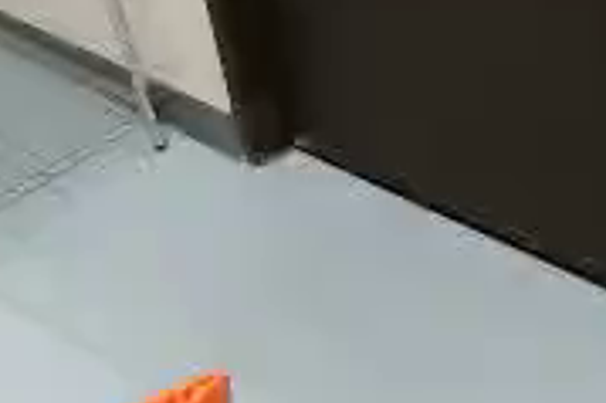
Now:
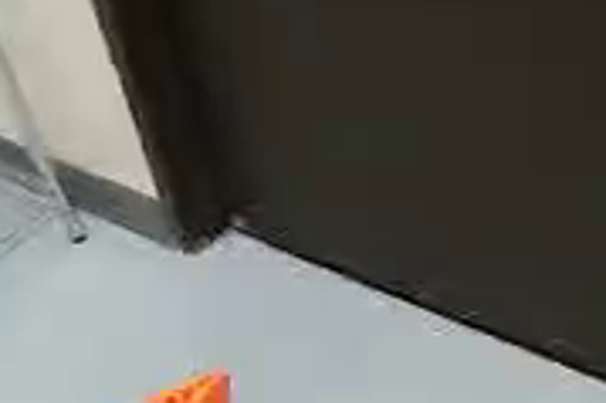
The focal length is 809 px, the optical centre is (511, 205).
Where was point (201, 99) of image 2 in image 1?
[275, 23]
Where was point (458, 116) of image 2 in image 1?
[497, 37]
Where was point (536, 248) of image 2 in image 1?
[561, 164]
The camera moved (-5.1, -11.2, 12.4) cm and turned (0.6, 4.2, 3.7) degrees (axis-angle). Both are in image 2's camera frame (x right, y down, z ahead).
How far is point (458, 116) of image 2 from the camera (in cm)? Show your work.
Match in image 1: (497, 37)
Lens distortion: small
Without the rotation = (497, 37) rotated by (-0.6, -4.2, -3.7) degrees = (427, 48)
Shift in y = 48 - 116 = -68 px
Pixels from centre = 48 - 205 = -157 px
Depth = (focal length * move down - pixels from centre * move ahead) / shift = (809 * (-11.2) - (-157) * 12.4) / (-68) = (-9060.8 - (-1946.8)) / (-68) = -7114 / (-68) = 104.6 cm
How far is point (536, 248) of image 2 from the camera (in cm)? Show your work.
Match in image 1: (561, 164)
Lens distortion: small
Without the rotation = (561, 164) rotated by (-0.6, -4.2, -3.7) degrees = (499, 171)
Shift in y = 171 - 248 = -77 px
Pixels from centre = 171 - 205 = -34 px
Depth = (focal length * move down - pixels from centre * move ahead) / shift = (809 * (-11.2) - (-34) * 12.4) / (-77) = (-9060.8 - (-421.6)) / (-77) = -8639.2 / (-77) = 112.2 cm
